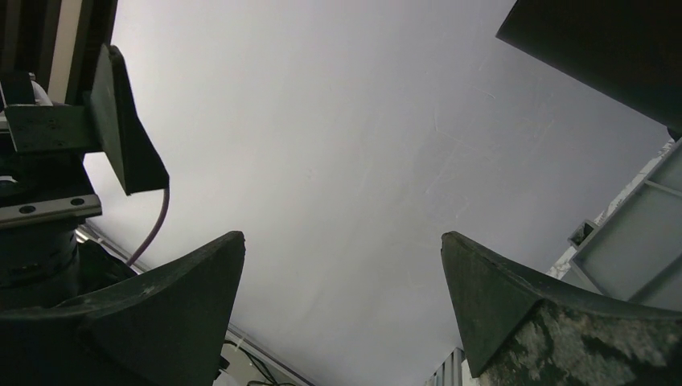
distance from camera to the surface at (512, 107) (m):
0.52
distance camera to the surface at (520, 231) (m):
0.57
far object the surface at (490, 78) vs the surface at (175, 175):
surface at (175, 175)
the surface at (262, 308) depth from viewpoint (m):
0.77
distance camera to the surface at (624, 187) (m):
0.50
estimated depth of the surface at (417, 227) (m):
0.61
